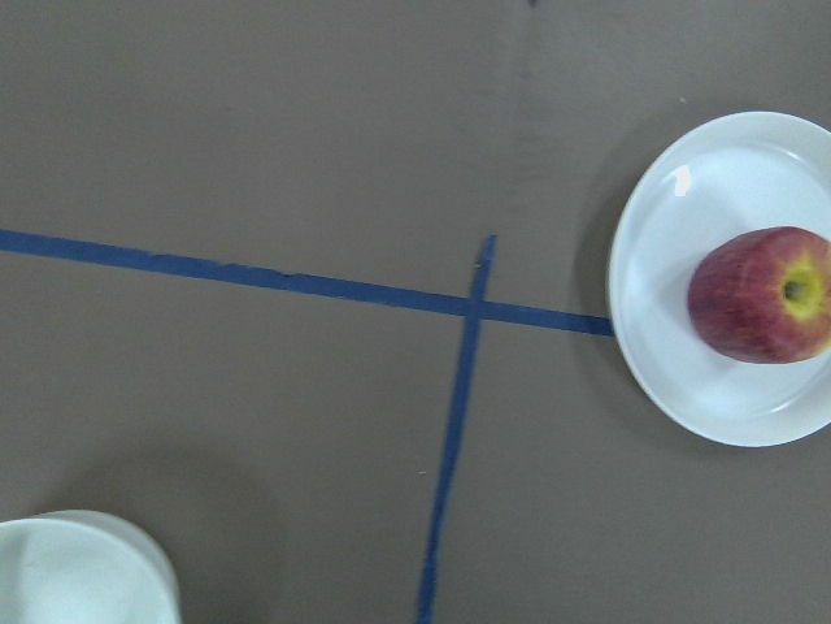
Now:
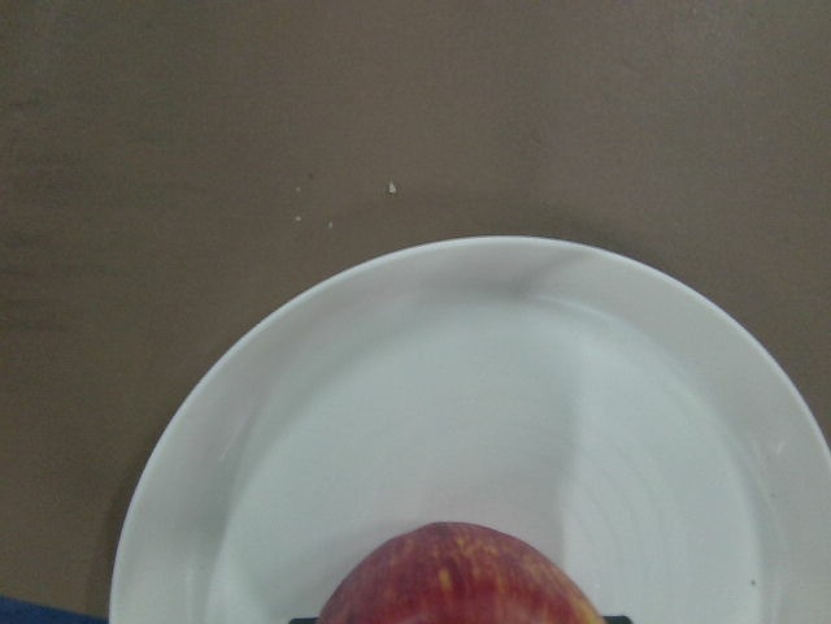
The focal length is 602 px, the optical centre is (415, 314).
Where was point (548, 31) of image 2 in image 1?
out of view
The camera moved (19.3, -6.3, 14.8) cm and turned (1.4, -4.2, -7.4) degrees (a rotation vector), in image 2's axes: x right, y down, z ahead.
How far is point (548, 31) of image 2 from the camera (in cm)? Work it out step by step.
Same point in image 1: out of view, so can't triangulate
Estimated depth: about 19.0 cm
